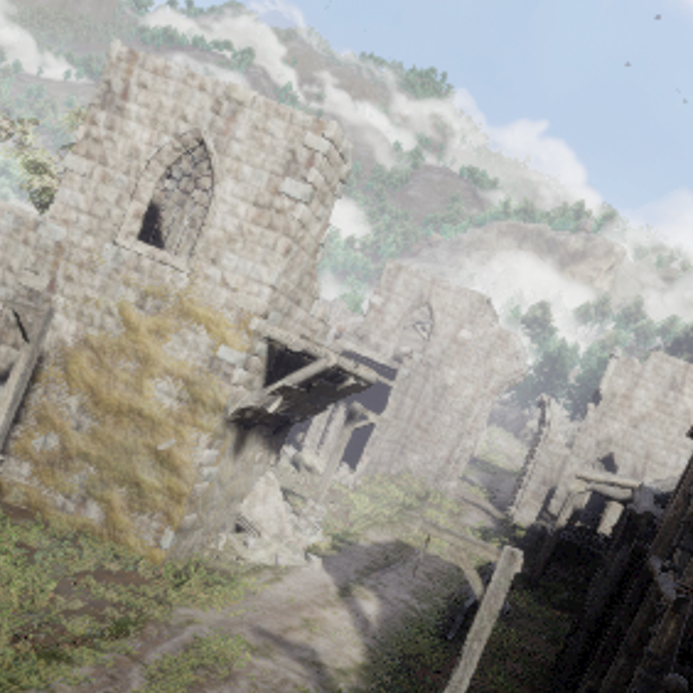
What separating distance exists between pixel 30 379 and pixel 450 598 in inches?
551

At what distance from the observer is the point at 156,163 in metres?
20.3

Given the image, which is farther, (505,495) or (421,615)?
(505,495)

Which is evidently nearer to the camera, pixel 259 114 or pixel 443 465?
pixel 259 114

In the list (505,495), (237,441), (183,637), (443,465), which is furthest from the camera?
(505,495)

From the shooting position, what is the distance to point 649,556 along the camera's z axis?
14219 millimetres

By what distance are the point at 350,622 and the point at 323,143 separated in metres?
11.6

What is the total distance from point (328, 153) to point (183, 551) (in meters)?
10.4

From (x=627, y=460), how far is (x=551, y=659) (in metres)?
19.6

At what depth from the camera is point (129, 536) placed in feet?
62.9

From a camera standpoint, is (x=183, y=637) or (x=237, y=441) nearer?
(x=183, y=637)

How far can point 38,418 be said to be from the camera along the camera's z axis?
20.1 m

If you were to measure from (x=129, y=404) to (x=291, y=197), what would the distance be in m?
6.30

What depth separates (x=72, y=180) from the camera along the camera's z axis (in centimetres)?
2075

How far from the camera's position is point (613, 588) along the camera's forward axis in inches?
665

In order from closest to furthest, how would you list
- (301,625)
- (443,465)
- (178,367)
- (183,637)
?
(183,637), (301,625), (178,367), (443,465)

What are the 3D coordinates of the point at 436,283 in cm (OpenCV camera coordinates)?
(501, -318, 4309)

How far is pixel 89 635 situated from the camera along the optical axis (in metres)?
14.5

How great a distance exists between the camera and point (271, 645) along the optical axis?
53.3ft

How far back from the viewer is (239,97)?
2005 cm

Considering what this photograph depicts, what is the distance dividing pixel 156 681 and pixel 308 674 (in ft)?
11.5

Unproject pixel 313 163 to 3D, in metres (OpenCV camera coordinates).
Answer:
(-0.68, -4.17, 19.43)

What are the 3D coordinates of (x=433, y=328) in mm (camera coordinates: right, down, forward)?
(4847, -810, 42644)
